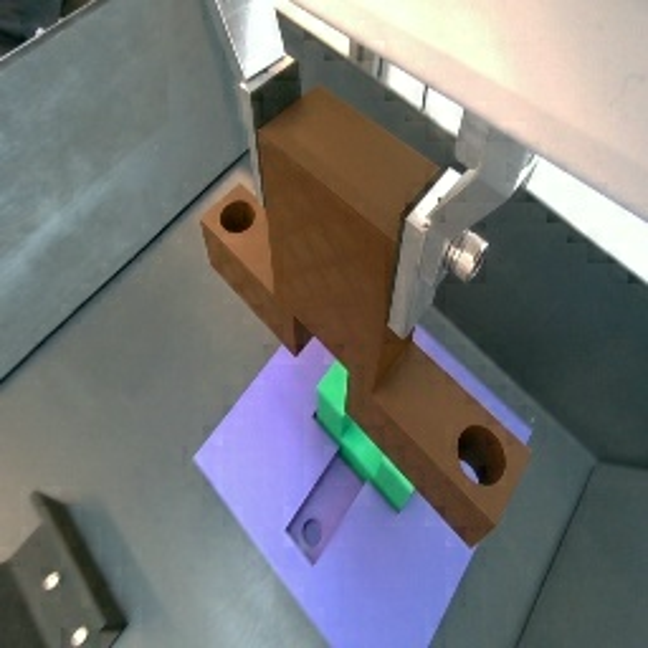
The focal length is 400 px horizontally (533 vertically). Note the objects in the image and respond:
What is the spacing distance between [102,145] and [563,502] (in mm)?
612

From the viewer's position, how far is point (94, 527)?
1.306 ft

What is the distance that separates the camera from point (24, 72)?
1.461ft

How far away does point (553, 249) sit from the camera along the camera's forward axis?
368mm

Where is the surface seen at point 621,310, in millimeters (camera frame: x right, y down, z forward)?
(269, -9, 345)

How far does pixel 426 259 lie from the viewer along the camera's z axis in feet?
0.365

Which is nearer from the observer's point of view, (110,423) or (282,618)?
(282,618)

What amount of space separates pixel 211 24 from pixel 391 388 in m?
0.536

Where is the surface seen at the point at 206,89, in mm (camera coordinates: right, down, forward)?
(-155, -246, 552)

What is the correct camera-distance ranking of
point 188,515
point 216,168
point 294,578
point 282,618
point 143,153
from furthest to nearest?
point 216,168, point 143,153, point 188,515, point 282,618, point 294,578

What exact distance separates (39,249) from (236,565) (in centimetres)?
35.8

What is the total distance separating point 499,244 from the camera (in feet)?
1.324

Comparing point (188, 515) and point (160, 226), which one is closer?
point (188, 515)

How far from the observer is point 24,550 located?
38.5 cm

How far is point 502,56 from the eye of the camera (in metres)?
0.064

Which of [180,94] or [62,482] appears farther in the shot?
[180,94]

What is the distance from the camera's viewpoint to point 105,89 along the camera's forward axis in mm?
489

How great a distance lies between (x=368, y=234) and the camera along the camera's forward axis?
0.120 meters

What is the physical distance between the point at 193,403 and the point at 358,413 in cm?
30.4

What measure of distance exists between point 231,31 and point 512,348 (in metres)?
0.408

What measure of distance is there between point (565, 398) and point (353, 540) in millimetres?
257

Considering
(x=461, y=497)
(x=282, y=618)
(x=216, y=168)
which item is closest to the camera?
(x=461, y=497)

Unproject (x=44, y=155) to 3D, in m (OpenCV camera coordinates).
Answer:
(-0.321, -0.148, 0.460)
